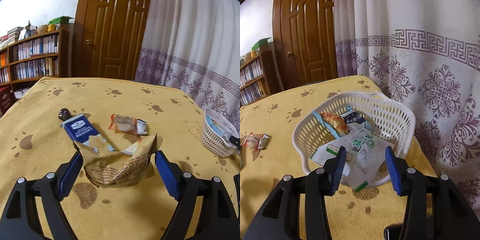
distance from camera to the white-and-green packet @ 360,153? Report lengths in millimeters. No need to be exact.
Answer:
Roughly 128 mm
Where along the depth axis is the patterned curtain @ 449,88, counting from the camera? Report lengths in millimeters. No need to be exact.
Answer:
Roughly 201 mm
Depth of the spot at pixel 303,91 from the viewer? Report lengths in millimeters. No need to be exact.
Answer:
Roughly 447 mm
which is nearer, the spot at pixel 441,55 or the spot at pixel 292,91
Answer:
The spot at pixel 441,55
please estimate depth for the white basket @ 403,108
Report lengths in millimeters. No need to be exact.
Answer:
Roughly 188 mm
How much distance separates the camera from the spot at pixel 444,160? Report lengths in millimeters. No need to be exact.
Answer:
Roughly 144 mm
